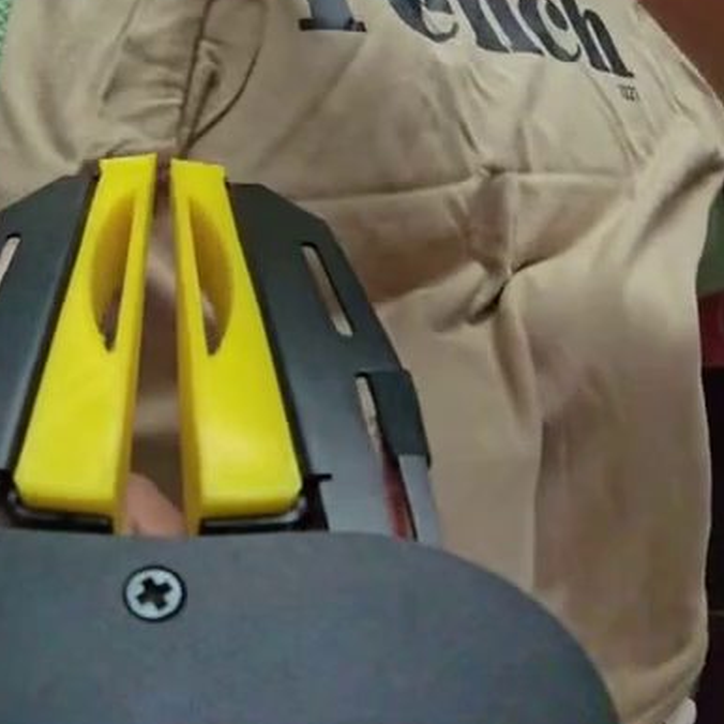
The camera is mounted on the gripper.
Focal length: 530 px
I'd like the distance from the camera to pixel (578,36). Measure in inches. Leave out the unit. 13.9
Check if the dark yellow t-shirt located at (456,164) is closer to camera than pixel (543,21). yes
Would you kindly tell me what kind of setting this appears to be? It appears to be a close-up indoor setting, with a tan garment filling most of the view and little of the surroundings visible.
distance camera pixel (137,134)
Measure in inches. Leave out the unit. 7.2
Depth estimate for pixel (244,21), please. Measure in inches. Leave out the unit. 8.3
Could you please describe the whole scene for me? A gripper with two yellow fingers and a dark grey body reaches in from the lower left, close to a piece of tan fabric. The fabric looks like a garment, is wrinkled and creased, and has large dark lettering near the top. Bits of green, red and dark surfaces show around the edges.
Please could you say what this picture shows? The picture shows a gripper with yellow fingers in front of a wrinkled tan garment with dark printed lettering.
